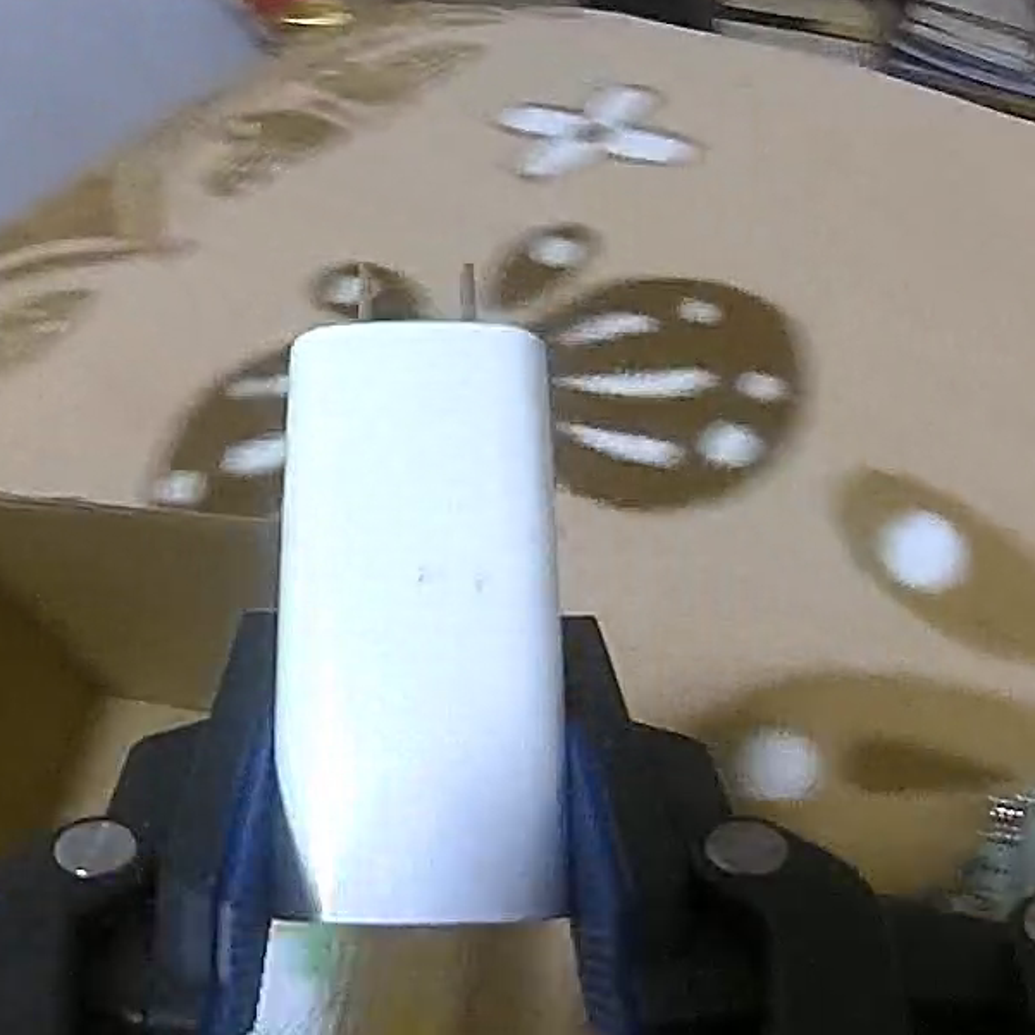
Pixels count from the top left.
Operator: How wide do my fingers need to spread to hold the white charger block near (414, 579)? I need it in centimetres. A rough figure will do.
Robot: The white charger block near (414, 579): about 3 centimetres.
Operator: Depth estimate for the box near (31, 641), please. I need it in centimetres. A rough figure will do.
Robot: 30 centimetres from the camera.
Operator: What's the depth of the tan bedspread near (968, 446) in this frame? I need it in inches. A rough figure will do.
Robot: The depth is 13 inches.
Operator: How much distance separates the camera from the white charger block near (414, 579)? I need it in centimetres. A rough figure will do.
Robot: 10 centimetres from the camera.
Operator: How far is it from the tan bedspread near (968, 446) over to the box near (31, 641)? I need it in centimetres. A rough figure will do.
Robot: That's roughly 31 centimetres.
